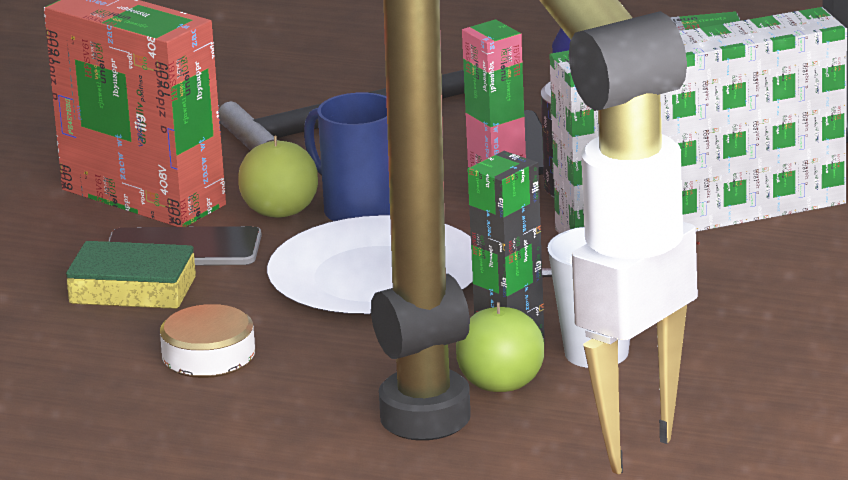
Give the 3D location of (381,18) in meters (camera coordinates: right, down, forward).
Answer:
(-0.047, -0.245, 3.966)

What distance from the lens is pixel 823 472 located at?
3.032 m

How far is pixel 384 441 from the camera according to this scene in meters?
3.115

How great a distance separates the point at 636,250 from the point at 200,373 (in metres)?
0.682

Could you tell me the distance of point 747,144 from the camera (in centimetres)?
343.0

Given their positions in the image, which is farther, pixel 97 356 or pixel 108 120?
pixel 108 120

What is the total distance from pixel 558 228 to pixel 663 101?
6.81 inches

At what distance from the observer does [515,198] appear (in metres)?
3.170

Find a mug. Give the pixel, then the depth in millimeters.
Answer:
(351, 154), 3466 millimeters

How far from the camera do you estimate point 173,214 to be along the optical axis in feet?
11.521

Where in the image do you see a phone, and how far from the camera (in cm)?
[202,241], 346.6 cm

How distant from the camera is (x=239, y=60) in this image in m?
3.879

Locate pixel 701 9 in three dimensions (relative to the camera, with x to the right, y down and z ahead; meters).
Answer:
(0.306, -0.254, 3.947)

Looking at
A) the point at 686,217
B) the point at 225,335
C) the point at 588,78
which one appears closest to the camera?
the point at 588,78

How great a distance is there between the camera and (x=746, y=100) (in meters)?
3.410

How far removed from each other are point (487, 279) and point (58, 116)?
57.3cm

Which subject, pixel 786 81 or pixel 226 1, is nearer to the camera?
pixel 786 81

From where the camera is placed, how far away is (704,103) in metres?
3.396

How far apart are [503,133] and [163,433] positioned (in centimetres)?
51.2
